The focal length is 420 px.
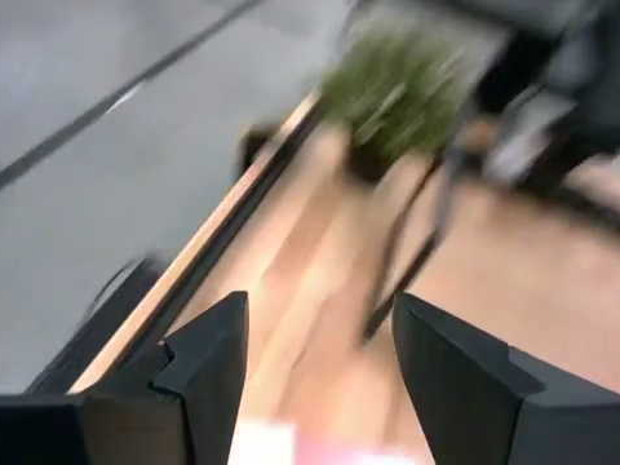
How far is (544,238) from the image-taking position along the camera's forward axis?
2.059 feet

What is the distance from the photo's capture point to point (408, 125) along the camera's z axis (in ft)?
1.567

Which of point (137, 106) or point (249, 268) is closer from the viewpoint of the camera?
point (249, 268)

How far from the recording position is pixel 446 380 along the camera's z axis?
0.079m

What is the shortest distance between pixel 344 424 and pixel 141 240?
1251 millimetres

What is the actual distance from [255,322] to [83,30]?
2454 millimetres

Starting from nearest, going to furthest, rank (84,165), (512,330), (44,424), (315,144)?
1. (44,424)
2. (512,330)
3. (315,144)
4. (84,165)

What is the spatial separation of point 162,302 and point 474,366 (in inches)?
15.55

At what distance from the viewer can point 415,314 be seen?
0.301ft

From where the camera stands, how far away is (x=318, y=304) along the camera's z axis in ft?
1.550

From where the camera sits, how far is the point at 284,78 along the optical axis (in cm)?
234.5

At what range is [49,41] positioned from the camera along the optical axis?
2.094 metres

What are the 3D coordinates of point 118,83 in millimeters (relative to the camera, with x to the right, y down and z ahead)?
(-943, -733, 1996)

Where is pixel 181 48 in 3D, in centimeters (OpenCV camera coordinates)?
(-72.7, -103.9, 231.9)

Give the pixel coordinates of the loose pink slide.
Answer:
(293, 448)

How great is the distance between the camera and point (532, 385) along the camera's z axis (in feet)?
0.205

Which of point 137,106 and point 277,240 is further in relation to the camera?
point 137,106

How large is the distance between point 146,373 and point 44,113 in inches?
83.50
